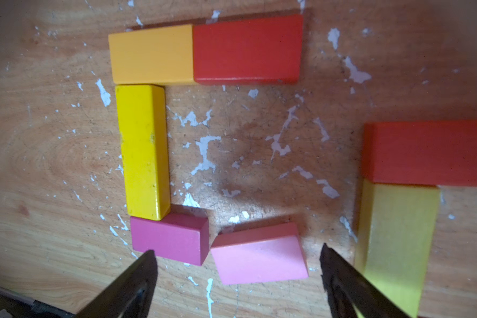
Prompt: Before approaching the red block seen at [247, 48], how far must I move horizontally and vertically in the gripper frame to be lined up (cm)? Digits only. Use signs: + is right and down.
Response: (0.3, -9.3)

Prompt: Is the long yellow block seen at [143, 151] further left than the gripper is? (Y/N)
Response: Y

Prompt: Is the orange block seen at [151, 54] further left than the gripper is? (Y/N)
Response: Y

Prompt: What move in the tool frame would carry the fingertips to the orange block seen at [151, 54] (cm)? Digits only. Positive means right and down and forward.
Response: (-5.6, -9.1, 6.4)

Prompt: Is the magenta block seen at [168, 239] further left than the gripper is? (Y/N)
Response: Y

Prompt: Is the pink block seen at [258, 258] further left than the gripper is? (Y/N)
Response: N

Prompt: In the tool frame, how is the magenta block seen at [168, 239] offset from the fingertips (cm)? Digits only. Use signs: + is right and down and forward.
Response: (-5.4, 2.3, 3.1)

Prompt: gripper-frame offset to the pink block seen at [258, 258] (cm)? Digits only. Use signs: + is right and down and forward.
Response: (1.2, 2.2, 1.7)

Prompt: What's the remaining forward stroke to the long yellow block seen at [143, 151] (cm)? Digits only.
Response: 5.2

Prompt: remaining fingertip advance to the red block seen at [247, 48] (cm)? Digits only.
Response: 4.9

